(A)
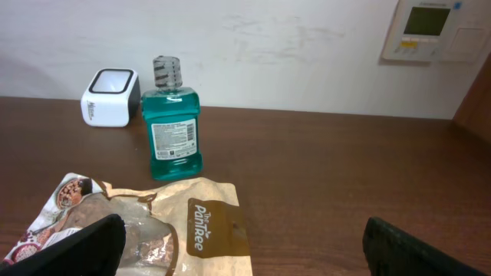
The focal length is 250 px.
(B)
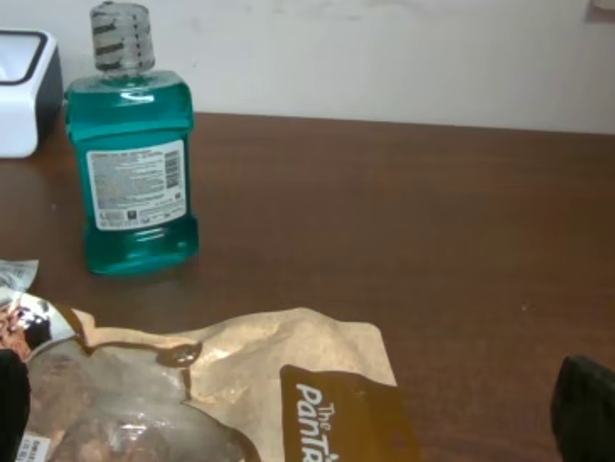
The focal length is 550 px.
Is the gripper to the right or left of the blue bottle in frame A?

Right

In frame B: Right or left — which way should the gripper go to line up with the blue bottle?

Left

